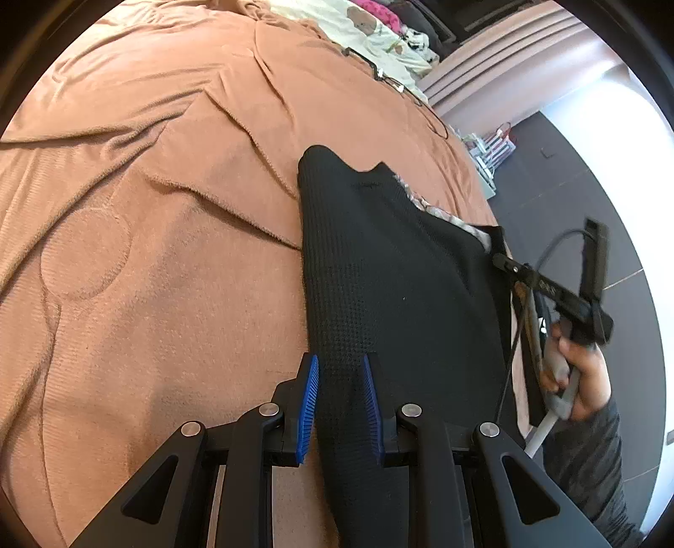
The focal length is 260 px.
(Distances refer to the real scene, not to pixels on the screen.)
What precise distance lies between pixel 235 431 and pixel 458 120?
182.6 cm

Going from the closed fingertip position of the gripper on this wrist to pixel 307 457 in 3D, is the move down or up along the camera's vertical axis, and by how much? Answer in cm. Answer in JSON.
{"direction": "down", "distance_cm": 5.2}

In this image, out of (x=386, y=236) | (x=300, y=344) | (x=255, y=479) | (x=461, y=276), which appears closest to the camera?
(x=255, y=479)

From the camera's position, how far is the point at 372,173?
0.691 ft

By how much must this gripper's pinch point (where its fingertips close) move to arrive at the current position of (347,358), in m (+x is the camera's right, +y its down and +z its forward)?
(0.005, 0.000, 0.001)

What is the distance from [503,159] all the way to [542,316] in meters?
1.48

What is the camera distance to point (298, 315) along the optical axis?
14.8cm

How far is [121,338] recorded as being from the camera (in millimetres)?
81

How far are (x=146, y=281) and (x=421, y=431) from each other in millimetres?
123

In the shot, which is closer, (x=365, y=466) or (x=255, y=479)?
(x=255, y=479)

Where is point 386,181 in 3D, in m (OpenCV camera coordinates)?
(0.043, -0.097, 0.212)

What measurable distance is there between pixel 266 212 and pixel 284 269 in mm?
41

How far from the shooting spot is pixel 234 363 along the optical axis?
114 mm

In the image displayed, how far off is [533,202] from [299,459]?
176.7cm

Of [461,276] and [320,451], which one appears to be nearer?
[320,451]

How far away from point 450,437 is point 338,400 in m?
0.07

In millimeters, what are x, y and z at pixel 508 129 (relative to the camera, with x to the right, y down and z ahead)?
(1124, -1067, 1185)

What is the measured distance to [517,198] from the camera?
128.5 centimetres

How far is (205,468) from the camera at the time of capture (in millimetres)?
52

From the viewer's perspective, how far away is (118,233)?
0.302ft

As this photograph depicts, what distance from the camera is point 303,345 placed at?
143 millimetres

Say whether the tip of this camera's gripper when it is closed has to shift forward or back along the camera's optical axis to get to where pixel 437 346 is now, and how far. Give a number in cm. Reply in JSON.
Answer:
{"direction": "forward", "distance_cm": 4.7}

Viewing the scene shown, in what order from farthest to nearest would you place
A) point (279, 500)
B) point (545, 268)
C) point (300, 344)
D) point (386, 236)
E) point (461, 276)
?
point (545, 268)
point (461, 276)
point (386, 236)
point (300, 344)
point (279, 500)

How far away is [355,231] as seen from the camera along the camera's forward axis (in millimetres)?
171

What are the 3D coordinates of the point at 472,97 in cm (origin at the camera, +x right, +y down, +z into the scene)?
(81.2, -117.4, 108.2)

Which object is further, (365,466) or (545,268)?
(545,268)

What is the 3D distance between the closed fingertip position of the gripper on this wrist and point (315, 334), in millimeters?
19
